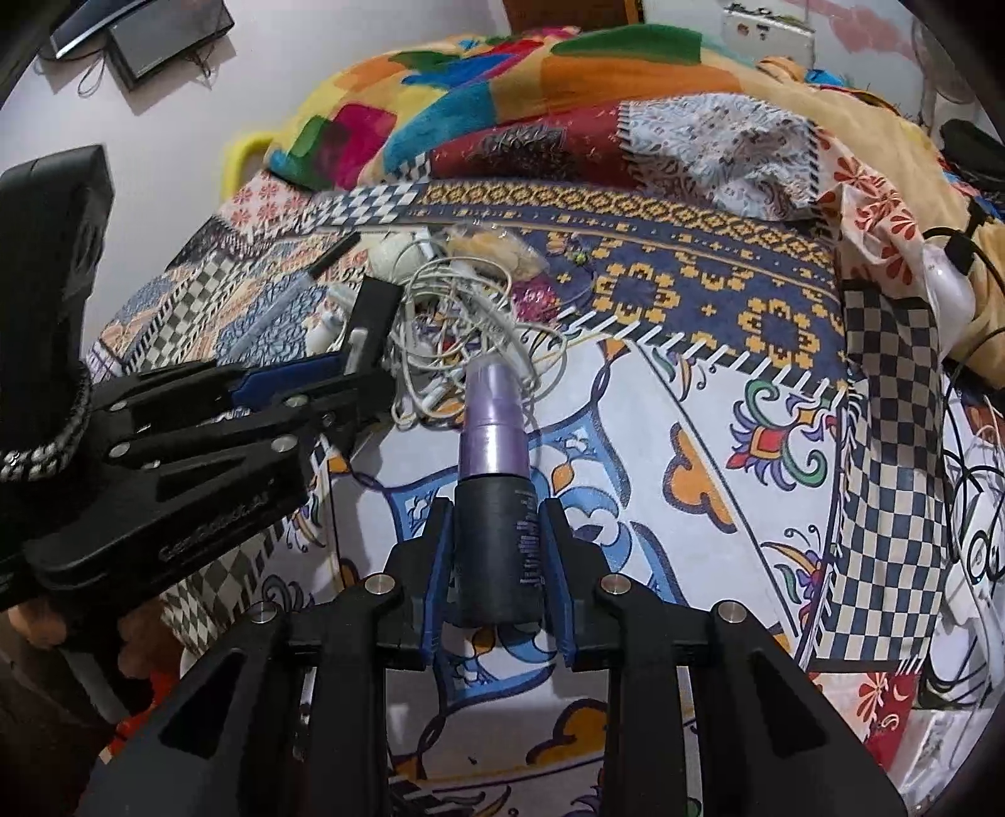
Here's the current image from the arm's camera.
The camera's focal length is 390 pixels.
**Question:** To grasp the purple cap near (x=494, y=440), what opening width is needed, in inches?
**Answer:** Approx. 0.8 in.

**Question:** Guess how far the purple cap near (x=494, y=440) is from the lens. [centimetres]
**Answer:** Approx. 11.8 cm.

